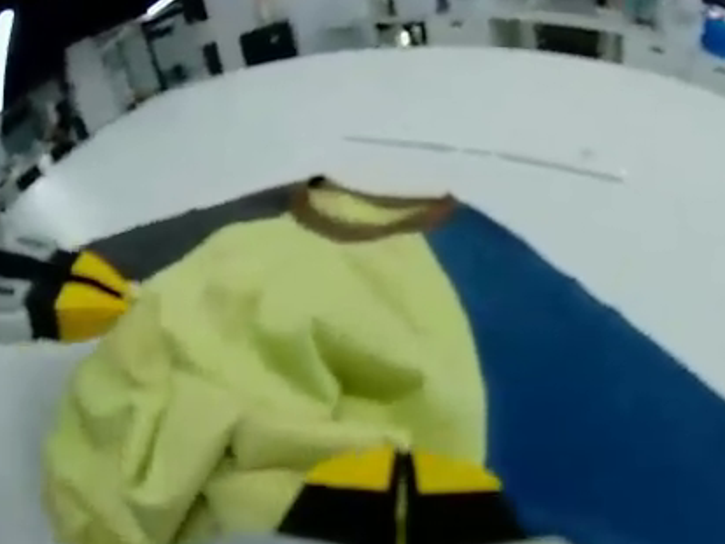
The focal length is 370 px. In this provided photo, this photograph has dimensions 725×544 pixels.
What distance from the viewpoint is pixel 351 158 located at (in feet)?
1.209

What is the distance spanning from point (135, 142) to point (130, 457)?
0.876 m

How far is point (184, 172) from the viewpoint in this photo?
0.462m

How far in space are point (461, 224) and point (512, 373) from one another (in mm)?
117

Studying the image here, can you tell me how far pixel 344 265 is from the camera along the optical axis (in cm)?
23.7

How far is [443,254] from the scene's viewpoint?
0.738 feet

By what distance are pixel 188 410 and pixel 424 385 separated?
106 millimetres

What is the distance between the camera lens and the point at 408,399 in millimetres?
146

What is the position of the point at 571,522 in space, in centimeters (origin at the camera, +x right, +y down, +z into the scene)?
(7.8, 9.7, 10.0)

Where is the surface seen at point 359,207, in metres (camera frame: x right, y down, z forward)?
(-0.002, -0.050, 0.281)

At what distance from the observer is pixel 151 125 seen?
0.868 meters

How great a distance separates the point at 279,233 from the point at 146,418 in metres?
0.173

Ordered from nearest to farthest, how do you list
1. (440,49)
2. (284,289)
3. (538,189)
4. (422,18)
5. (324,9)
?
(284,289), (538,189), (440,49), (422,18), (324,9)

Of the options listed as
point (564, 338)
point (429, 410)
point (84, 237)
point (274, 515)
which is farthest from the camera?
point (84, 237)

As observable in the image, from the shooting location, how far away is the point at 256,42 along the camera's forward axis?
219.3 cm

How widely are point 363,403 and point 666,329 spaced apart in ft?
0.562

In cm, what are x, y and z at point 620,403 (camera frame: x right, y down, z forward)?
(11.7, 6.1, 13.0)

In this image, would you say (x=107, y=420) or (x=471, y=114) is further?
(x=471, y=114)

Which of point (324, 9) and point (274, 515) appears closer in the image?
point (274, 515)

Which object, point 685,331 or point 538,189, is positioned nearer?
point 685,331

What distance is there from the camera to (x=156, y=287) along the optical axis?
0.263 metres

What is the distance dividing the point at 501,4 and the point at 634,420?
2.573m

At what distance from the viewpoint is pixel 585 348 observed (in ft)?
0.512
